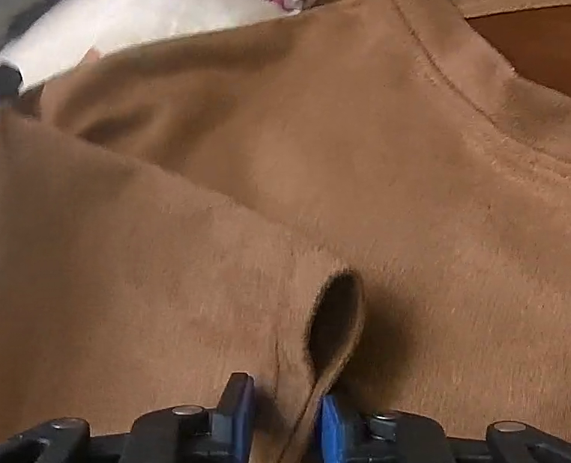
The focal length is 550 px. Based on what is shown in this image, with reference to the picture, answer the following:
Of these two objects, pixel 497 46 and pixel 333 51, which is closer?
pixel 497 46

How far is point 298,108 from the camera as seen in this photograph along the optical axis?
0.208 metres

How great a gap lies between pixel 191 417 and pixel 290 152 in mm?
124

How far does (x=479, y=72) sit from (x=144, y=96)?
0.133 metres

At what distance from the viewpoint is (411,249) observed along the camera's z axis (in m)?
0.160

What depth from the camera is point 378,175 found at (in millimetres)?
179

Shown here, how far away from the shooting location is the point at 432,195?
6.53 inches

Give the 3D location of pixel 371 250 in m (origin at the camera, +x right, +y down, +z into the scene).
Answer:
(0.026, 0.006, 0.166)

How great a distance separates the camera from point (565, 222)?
0.463ft

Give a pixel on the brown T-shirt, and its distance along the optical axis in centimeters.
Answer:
(562, 271), 13.5 centimeters

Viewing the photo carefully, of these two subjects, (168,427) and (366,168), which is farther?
(366,168)

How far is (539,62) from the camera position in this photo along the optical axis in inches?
6.62

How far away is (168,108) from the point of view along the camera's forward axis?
22.2cm

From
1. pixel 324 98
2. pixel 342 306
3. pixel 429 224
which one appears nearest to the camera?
pixel 342 306

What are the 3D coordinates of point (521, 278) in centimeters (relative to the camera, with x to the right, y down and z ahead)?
(6.3, 1.2, 14.0)

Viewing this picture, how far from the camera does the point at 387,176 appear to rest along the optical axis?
0.177 metres

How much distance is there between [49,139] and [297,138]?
0.100 meters

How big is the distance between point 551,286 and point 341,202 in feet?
0.237
